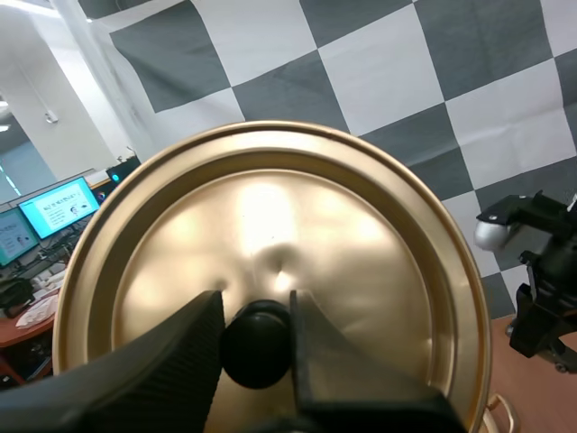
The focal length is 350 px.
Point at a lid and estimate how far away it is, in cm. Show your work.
Position in the image: (253, 211)
Edge pixels: (84, 232), (482, 290)
Size in the image = √((482 − 84)² + (290 − 232)²) = 402 px
True size ≈ 16.7 cm
Distance = focal length × true size / size in the image = 350 × 16.7 / 402 = 14.5 cm
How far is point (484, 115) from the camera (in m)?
0.557
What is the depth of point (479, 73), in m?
0.538
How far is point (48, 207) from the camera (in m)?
3.044
